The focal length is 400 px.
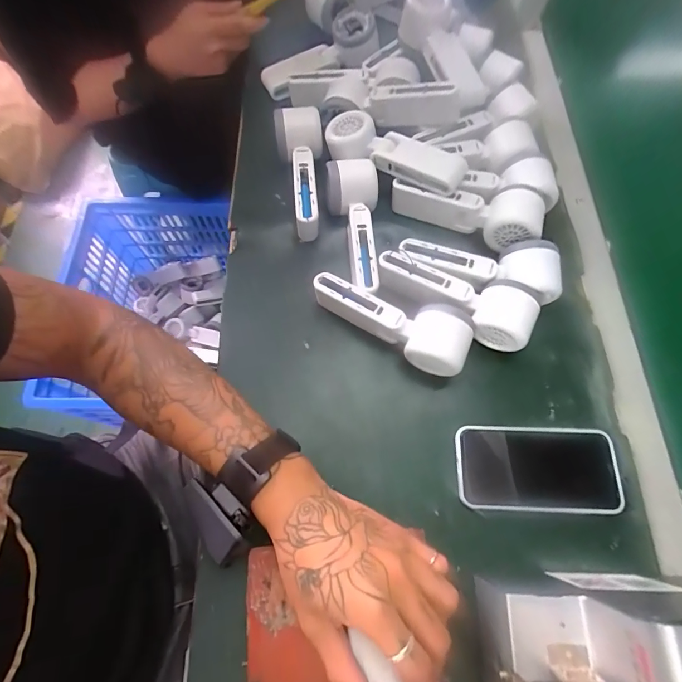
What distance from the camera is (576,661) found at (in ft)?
0.850

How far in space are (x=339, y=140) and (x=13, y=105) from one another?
112.3 centimetres

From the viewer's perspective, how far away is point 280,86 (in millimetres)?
499

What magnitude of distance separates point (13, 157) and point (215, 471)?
1353 mm

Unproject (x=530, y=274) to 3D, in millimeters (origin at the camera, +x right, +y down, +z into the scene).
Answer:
(187, -65, 395)

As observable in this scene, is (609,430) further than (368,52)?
No

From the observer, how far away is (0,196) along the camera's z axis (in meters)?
1.154

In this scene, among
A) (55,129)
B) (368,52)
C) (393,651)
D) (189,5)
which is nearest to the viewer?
(393,651)

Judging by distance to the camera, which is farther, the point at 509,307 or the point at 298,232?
the point at 298,232

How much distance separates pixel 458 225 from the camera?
17.70 inches

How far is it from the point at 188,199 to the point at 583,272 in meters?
0.741

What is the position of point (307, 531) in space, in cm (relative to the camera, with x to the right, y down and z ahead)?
(-2.3, 13.5, 28.4)

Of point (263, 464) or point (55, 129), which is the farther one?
point (55, 129)

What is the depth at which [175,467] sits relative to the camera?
500 mm

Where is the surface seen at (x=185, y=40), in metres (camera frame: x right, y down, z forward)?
(-0.178, -0.342, 0.458)

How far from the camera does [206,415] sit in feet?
1.055

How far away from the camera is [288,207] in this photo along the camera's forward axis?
0.485m

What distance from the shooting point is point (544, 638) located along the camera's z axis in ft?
0.876

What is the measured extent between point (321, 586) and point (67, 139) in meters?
1.336

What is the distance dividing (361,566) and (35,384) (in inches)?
28.22

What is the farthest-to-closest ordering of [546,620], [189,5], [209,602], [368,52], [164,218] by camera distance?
1. [164,218]
2. [368,52]
3. [189,5]
4. [209,602]
5. [546,620]

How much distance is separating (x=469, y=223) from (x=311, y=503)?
334mm

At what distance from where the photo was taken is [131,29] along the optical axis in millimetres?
446
